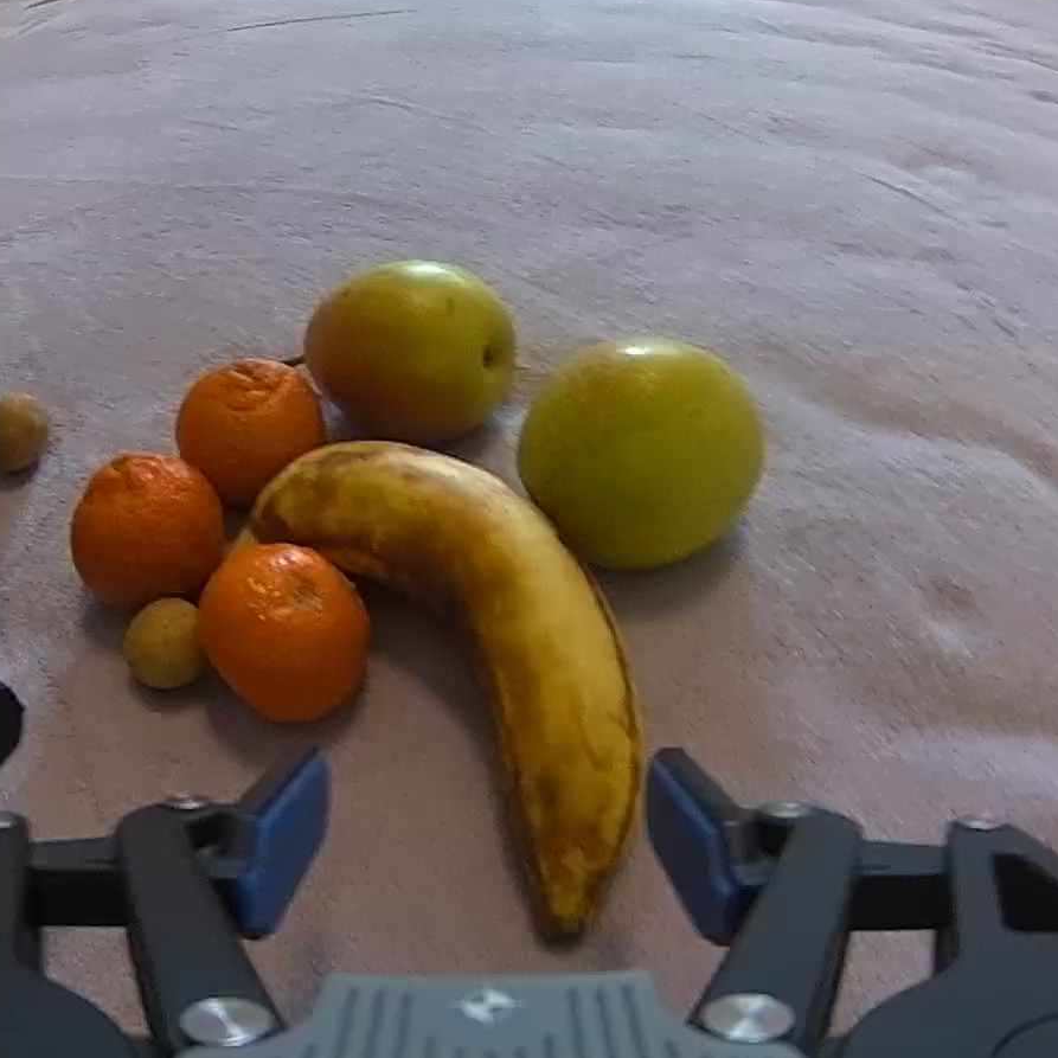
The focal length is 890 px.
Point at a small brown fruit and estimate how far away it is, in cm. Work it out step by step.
Position in the image: (164, 643)
Edge pixels: (154, 601), (169, 690)
Span in the image = √((169 − 154)² + (690 − 601)²) = 90 px
Physical span ≈ 2.4 cm
Distance from the camera = focal length × physical span / span in the image = 890 × 2.4 / 90 = 23.7 cm
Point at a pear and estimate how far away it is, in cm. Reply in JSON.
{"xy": [410, 348], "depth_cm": 26.4}
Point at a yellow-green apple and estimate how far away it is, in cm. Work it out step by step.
Position in the image: (639, 449)
Edge pixels: (517, 455), (764, 455)
Span in the image = 764 − 517 = 247 px
Physical span ≈ 6.9 cm
Distance from the camera = focal length × physical span / span in the image = 890 × 6.9 / 247 = 24.9 cm
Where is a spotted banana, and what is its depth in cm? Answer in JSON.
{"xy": [502, 587], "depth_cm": 21.0}
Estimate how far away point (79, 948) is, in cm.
18.6
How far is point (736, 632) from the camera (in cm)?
24.2
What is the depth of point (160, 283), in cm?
35.8
